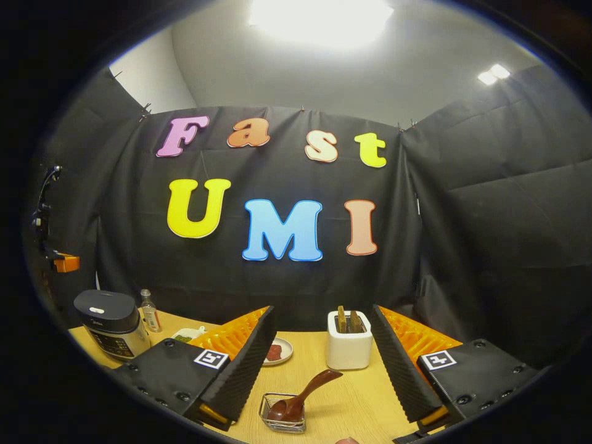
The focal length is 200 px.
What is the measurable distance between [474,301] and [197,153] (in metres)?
1.595

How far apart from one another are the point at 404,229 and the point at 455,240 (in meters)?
0.298

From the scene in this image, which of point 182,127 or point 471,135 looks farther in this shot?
point 182,127

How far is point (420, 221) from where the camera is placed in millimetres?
930

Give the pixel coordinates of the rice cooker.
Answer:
[111, 324]

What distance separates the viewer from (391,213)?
0.957 meters

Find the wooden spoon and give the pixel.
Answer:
[300,398]

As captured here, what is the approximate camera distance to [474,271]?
55.2 cm

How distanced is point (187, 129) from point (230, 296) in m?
1.133

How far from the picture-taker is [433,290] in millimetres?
737

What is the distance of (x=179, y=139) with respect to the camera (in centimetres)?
95.0

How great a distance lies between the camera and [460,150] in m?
0.649

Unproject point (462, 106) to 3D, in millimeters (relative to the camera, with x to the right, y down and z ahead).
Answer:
(849, -732, 585)

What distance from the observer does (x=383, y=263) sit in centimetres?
91.5

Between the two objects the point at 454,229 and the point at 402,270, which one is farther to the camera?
the point at 402,270

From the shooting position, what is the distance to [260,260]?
0.893 m

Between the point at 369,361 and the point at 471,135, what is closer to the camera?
the point at 369,361

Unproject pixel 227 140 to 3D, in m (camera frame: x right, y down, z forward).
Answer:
(-0.396, -0.509, 0.968)

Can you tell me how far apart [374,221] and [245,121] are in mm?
972
